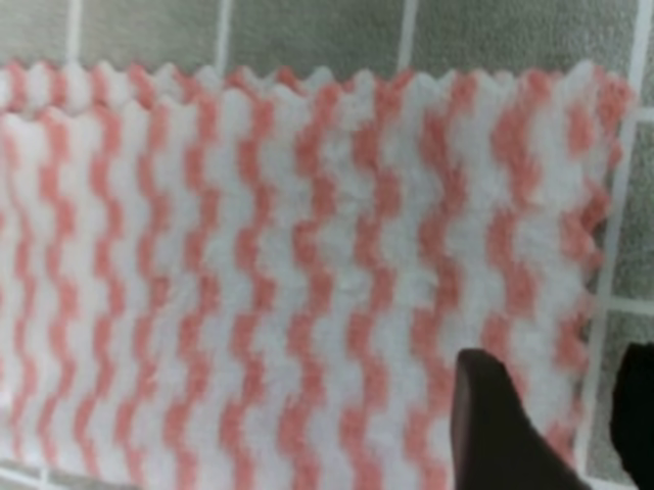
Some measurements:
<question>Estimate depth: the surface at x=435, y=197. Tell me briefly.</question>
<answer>It's roughly 5.4 inches from the lens.</answer>
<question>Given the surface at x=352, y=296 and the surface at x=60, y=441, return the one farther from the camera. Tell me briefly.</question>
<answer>It would be the surface at x=60, y=441.</answer>
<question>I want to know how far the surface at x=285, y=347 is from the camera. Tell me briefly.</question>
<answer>It's 5.9 inches away.</answer>
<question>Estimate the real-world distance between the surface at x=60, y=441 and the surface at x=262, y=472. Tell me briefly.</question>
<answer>I'd say 2.3 inches.</answer>
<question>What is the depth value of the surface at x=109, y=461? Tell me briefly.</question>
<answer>I'd estimate 6.5 inches.</answer>
